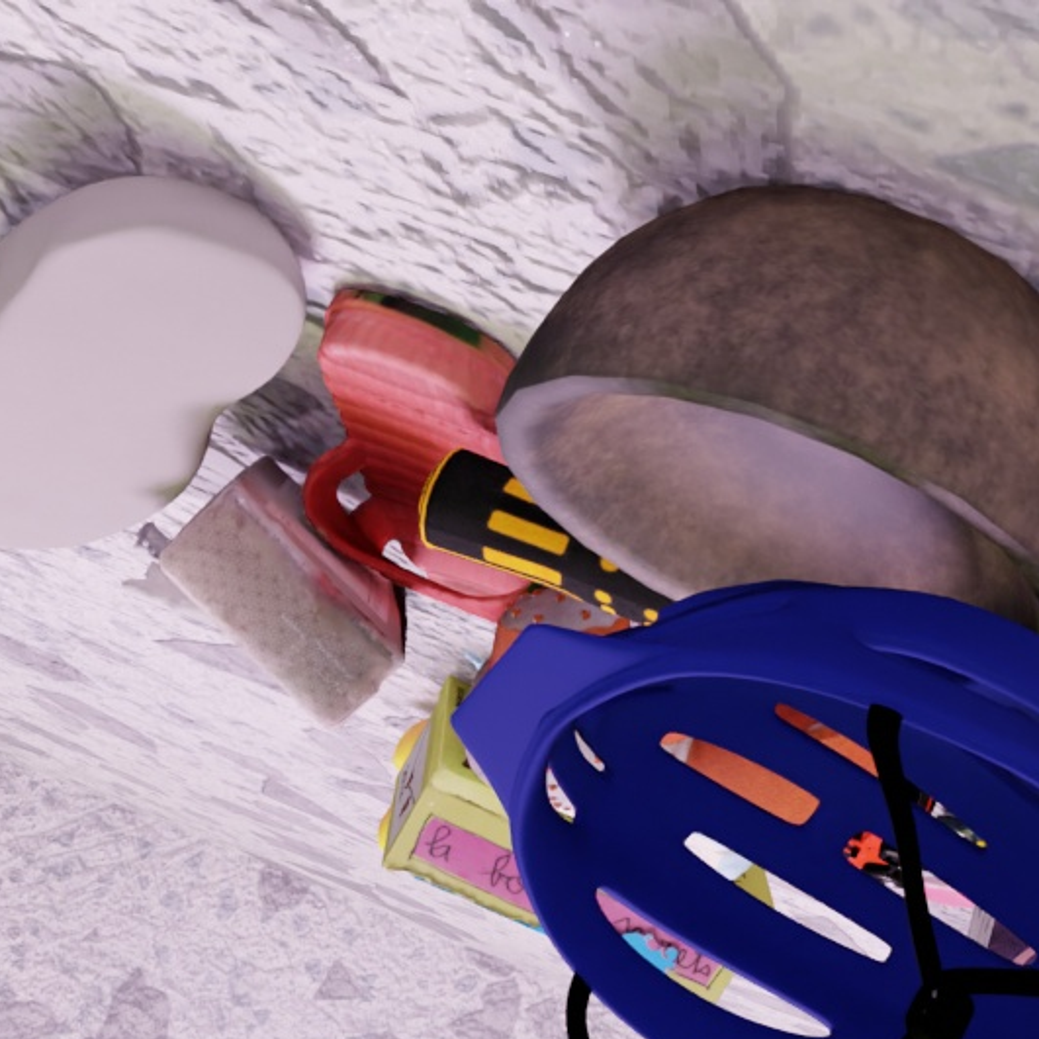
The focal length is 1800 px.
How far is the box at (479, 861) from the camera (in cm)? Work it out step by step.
Edges: (396, 761), (734, 975)
Physical span ~ 23.6 cm
Span in the image = sqrt((734 - 396)**2 + (975 - 761)**2) = 400 px
Distance = focal length * physical span / span in the image = 1800 * 23.6 / 400 = 106.2 cm
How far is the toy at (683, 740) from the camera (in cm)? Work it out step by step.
Edges: (455, 716), (899, 758)
Physical span ~ 17.8 cm
Span in the image = sqrt((899 - 455)**2 + (758 - 716)**2) = 446 px
Distance = focal length * physical span / span in the image = 1800 * 17.8 / 446 = 71.8 cm
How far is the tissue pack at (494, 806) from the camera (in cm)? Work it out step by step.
Edges: (503, 629), (770, 897)
Physical span ~ 19.7 cm
Span in the image = sqrt((770 - 503)**2 + (897 - 629)**2) = 378 px
Distance = focal length * physical span / span in the image = 1800 * 19.7 / 378 = 93.8 cm
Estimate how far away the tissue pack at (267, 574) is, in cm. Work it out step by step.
Edges: (205, 504), (382, 681)
Physical span ~ 10.2 cm
Span in the image = sqrt((382 - 205)**2 + (681 - 504)**2) = 250 px
Distance = focal length * physical span / span in the image = 1800 * 10.2 / 250 = 73.4 cm
